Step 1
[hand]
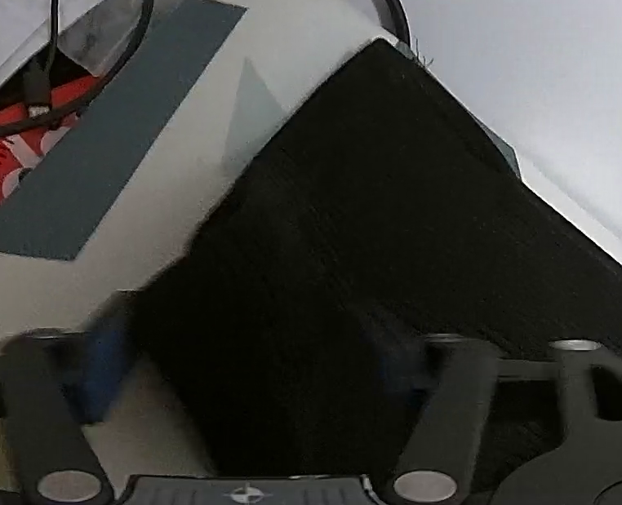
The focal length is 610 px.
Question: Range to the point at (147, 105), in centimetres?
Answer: 20.2 cm.

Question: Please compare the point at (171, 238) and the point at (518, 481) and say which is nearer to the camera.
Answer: The point at (518, 481).

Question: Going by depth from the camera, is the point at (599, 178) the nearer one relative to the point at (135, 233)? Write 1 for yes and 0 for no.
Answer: 0

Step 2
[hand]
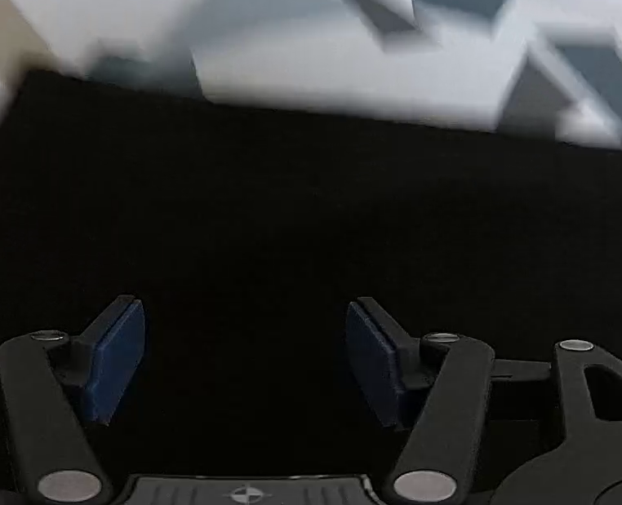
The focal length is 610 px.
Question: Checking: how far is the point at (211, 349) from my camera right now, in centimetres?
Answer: 20.8 cm.

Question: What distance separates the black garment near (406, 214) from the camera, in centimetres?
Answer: 26.8 cm.

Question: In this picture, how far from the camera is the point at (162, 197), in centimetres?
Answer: 24.3 cm.

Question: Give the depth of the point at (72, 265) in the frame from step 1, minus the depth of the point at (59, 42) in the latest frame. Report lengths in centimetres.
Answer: -13.2 cm.

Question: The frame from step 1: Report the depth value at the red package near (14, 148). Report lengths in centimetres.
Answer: 17.1 cm.

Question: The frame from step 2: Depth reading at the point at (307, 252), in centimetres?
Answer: 24.2 cm.

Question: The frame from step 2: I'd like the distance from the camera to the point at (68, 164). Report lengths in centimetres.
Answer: 24.3 cm.

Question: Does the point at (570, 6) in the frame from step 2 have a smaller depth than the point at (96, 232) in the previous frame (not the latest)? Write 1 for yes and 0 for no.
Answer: 0

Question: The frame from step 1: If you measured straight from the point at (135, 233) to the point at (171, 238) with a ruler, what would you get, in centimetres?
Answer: 1.1 cm.

